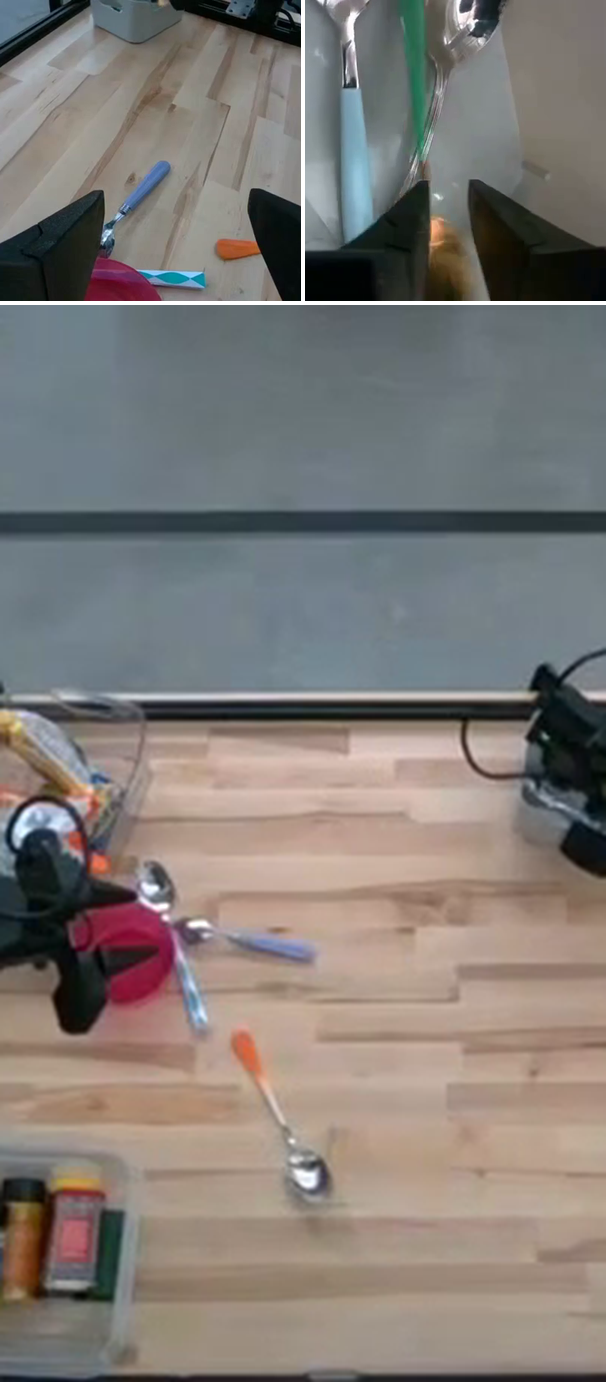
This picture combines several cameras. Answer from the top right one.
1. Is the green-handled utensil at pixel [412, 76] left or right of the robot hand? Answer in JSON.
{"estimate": "left"}
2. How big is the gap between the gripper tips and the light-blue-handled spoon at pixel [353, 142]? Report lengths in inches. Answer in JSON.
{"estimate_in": 2.0}
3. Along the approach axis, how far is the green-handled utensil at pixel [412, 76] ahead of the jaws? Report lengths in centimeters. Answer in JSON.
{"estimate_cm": 4.0}
